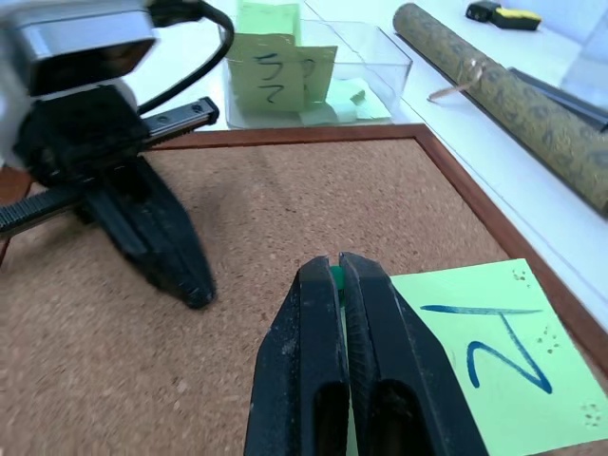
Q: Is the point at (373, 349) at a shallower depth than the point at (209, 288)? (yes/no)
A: Yes
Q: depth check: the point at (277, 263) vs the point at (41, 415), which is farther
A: The point at (277, 263)
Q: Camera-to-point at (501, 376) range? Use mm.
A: Around 158 mm
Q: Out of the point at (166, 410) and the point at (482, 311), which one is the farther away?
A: The point at (482, 311)
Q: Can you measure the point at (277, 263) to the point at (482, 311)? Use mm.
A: Around 103 mm
